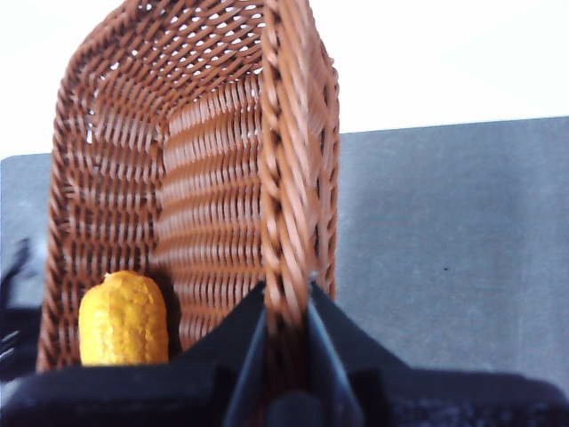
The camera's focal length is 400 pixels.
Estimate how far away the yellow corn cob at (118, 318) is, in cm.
19.5
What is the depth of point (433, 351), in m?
0.485
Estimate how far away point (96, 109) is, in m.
0.248
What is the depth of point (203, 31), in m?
0.215
